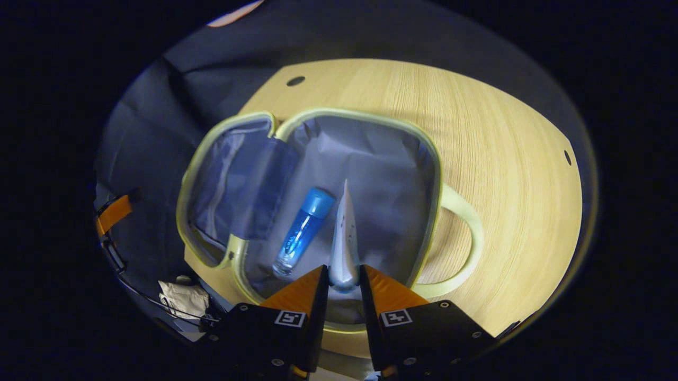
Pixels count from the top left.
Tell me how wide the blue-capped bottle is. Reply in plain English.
It measures about 1.4 in.

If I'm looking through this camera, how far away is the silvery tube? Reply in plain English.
Depth: 5.4 in.

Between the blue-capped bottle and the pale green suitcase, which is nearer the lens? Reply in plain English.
the pale green suitcase

